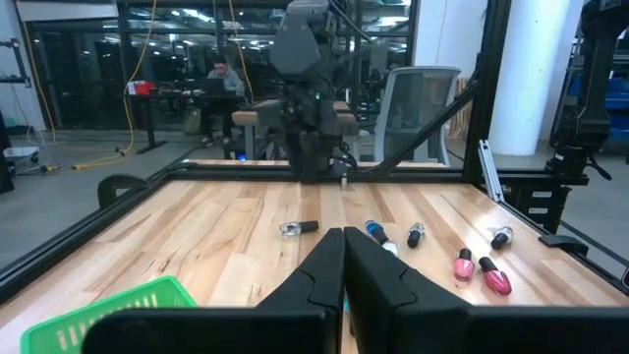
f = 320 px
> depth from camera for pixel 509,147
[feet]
about 11.9 feet
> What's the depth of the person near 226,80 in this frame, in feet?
about 11.6 feet
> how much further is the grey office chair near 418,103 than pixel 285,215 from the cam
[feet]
about 3.9 feet
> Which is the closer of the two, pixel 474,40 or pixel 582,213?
pixel 582,213
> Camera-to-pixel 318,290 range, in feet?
about 0.2 feet
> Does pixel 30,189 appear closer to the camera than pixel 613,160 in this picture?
yep
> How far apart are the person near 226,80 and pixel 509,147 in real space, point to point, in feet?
about 10.9 feet
